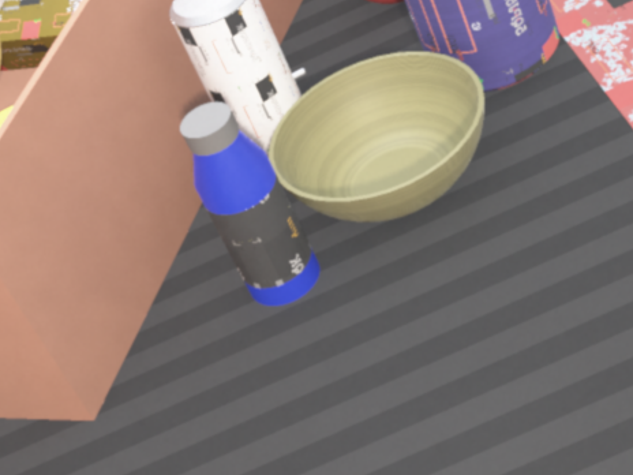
Prompt: How far does the camera sit from the bottle at (248, 208) in m? Leave out the unit.
Response: 0.878

Prompt: Distance to the bowl at (381, 137) exceeds distance to the spot at pixel (542, 317) by how much in m? Leave out the unit.
Response: 0.150

Prompt: Compute the depth of the spot at pixel (21, 272) in camera coordinates. Use m. Leave out the unit.
Response: 0.851

Prompt: Please report the distance between the lens and the spot at pixel (235, 245). Use m. Leave out the unit.
Response: 0.898

Prompt: Along the viewing direction, how far away is the spot at pixel (87, 290) in m? Leave out the unit.
Response: 0.907

Prompt: What is the distance between the camera and the spot at pixel (124, 49) in m? Leave out the unit.
Response: 0.948

Prompt: Let me know the depth of the spot at pixel (123, 374). Use m. Leave out the unit.
Response: 0.929

Prompt: Depth to the spot at pixel (126, 270), please. Use m. Leave out the unit.
Response: 0.943

